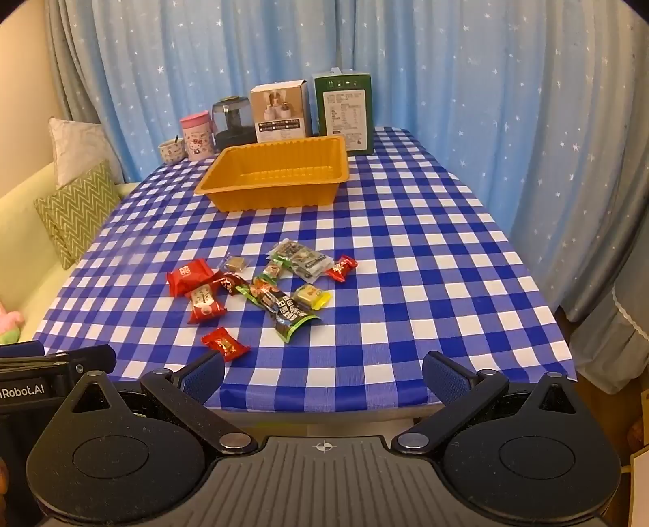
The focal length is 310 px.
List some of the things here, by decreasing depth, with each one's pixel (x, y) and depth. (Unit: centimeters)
green zigzag pillow: [78, 210], 100.1 cm
white patterned cup: [171, 151], 78.9 cm
pink tumbler: [198, 128], 74.8 cm
brown cardboard box: [281, 111], 67.8 cm
yellow plastic tray: [308, 171], 62.9 cm
green box: [344, 99], 59.1 cm
clear plastic snack packet: [234, 264], 41.7 cm
clear plastic snack packet: [285, 249], 41.2 cm
red snack packet: [189, 277], 38.6 cm
red snack packet: [229, 281], 38.0 cm
red snack packet: [339, 270], 38.0 cm
clear plastic snack packet: [310, 271], 37.6 cm
black green snack packet: [244, 288], 36.7 cm
red snack packet: [204, 305], 34.0 cm
black green snack packet: [286, 313], 33.8 cm
red snack packet: [219, 340], 30.9 cm

